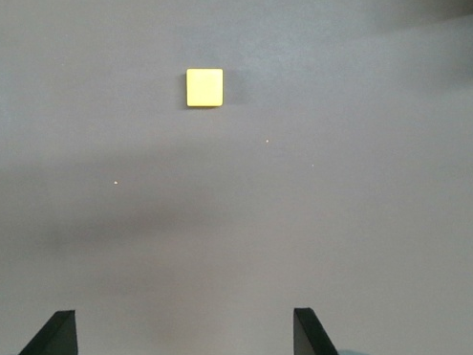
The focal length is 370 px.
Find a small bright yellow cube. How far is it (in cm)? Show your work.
Pixel: (204, 81)
Edge pixels: (204, 69), (204, 106)
Span in the image = 106 - 69 = 37 px
Real span ≈ 5.0 cm
Depth = focal length * real span / span in the image = 370 * 5.0 / 37 = 50.0 cm
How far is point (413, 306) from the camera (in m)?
0.629
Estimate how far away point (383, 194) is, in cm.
58.7
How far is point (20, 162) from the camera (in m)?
0.576
